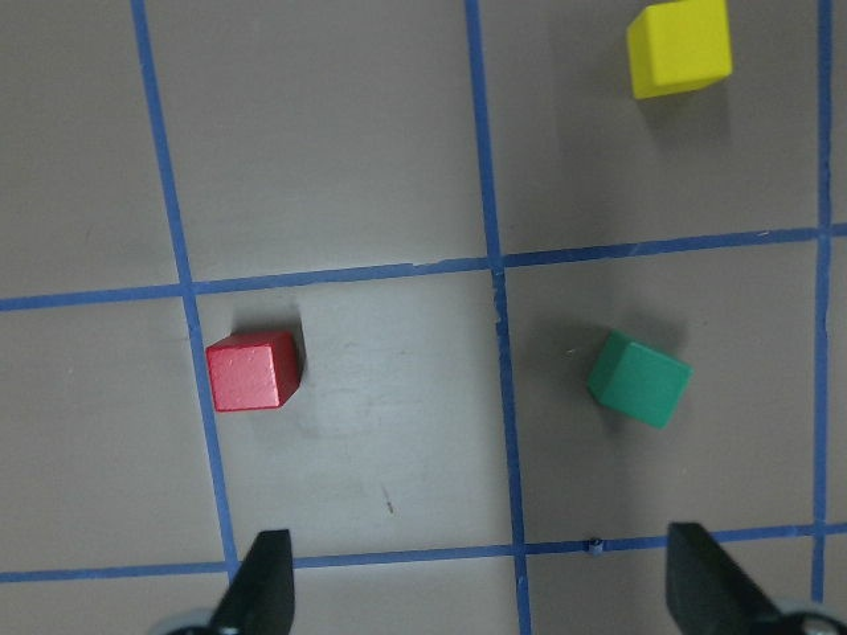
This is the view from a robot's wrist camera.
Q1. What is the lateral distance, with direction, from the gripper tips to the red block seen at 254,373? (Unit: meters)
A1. left 0.135 m

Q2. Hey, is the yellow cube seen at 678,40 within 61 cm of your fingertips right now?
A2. yep

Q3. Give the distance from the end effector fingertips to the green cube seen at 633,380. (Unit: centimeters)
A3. 30.1 cm

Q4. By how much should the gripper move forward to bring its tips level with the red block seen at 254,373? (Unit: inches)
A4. 10.8 in

